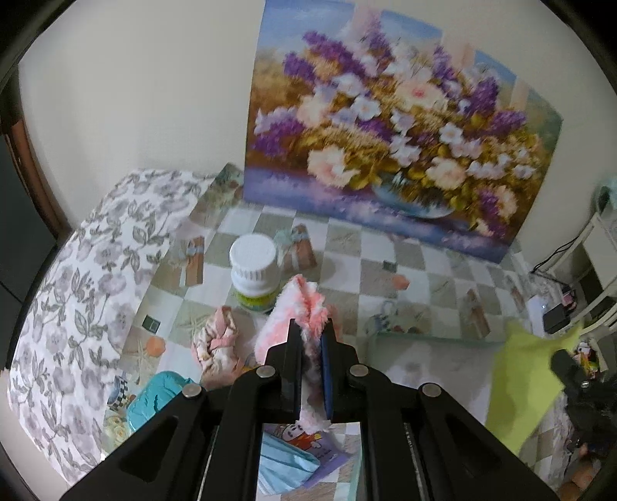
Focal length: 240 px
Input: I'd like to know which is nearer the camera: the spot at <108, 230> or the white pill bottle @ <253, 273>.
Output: The white pill bottle @ <253, 273>
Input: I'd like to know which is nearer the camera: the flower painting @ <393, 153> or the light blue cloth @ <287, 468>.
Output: The light blue cloth
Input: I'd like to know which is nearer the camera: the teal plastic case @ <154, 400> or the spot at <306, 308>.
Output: The spot at <306, 308>
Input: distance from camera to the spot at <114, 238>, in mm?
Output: ~341 millimeters
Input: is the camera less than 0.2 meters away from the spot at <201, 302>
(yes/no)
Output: No
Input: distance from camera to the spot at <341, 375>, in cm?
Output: ~8.0 centimeters
